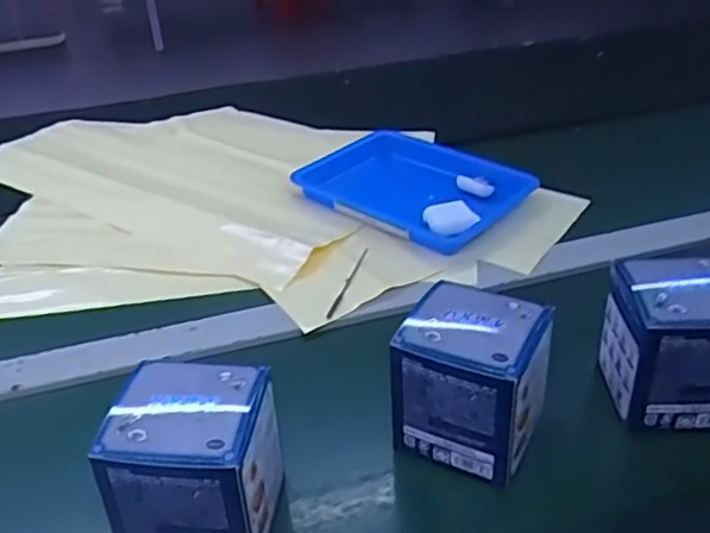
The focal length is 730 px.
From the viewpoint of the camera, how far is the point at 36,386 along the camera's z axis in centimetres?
55.9

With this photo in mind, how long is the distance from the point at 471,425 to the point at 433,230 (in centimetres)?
28.1

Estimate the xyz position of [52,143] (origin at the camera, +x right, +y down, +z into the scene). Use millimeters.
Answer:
(-376, -153, 907)

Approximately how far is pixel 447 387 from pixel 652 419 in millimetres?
154

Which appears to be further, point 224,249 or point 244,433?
point 224,249

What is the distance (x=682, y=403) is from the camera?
0.477 metres

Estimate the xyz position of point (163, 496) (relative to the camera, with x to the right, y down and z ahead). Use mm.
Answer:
(-101, 122, 386)

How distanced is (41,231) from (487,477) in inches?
20.73

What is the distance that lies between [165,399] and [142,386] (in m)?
0.023

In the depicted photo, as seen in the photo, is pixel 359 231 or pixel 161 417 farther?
pixel 359 231

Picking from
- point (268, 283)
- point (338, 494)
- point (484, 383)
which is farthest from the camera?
point (268, 283)

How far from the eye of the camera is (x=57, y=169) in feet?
2.808

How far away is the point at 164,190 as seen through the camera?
0.835 meters

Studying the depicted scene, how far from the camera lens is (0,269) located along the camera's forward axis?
2.273ft

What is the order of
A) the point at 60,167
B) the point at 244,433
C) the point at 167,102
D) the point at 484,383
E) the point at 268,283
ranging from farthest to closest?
the point at 167,102
the point at 60,167
the point at 268,283
the point at 484,383
the point at 244,433

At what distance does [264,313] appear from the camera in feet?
2.050

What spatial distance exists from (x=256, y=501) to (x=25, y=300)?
1.180 ft

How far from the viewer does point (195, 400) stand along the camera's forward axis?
1.317 ft

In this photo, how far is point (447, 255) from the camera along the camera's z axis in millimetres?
670

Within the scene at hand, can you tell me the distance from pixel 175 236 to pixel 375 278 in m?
0.221

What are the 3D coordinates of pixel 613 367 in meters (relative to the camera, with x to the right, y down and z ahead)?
(0.181, 0.070, 0.510)

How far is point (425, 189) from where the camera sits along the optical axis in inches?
30.65
